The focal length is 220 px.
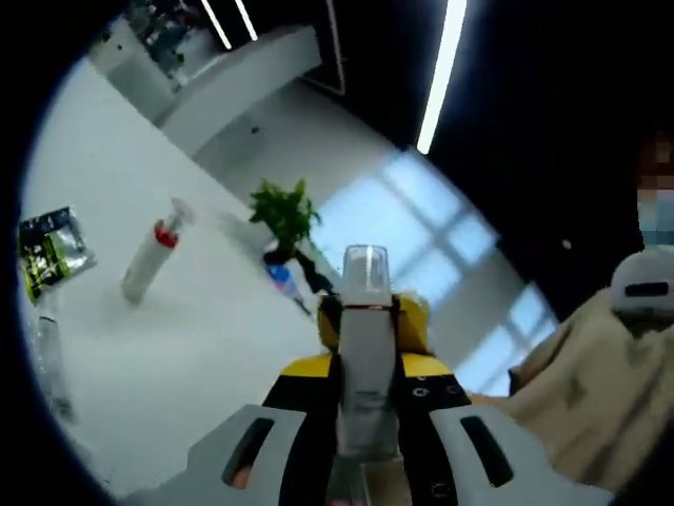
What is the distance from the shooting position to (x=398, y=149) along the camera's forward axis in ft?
8.21

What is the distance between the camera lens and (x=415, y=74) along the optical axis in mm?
1941

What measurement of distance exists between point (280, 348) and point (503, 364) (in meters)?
2.67

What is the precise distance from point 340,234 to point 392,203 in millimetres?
658

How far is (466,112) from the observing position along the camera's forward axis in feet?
6.12

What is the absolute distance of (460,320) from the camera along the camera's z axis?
7.115 ft

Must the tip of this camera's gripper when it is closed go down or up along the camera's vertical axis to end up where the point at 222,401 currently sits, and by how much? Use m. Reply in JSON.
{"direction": "down", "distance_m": 0.164}

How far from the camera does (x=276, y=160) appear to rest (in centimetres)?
248.9

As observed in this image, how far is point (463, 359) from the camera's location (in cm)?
209.0

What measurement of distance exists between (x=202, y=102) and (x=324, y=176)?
1784 millimetres

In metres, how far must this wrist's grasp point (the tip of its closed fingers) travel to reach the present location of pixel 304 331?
0.73

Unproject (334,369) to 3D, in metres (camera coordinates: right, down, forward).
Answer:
(-0.011, 0.050, 0.094)

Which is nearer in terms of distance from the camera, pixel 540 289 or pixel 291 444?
pixel 291 444

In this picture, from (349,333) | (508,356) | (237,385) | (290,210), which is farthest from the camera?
(508,356)

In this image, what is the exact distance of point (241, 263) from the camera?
2.391 feet

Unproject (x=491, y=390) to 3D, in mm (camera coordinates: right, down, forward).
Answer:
(1595, 1569, 2004)

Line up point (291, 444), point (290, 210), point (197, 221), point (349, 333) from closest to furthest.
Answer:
point (291, 444)
point (349, 333)
point (197, 221)
point (290, 210)

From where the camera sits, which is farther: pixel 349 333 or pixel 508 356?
pixel 508 356

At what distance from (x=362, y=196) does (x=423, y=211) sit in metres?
0.70

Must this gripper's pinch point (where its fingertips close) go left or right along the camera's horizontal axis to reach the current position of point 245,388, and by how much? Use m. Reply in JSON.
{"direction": "left", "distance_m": 0.197}

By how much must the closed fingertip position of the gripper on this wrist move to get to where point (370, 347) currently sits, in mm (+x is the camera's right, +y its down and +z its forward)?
(8, -7, -20)

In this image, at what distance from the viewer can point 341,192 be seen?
241.6cm

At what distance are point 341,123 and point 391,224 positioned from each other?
5.083 feet

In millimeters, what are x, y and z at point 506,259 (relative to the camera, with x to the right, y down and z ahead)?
(1757, 1, 2258)

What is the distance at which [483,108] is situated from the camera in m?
1.66

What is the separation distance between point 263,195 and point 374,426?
103.8 cm
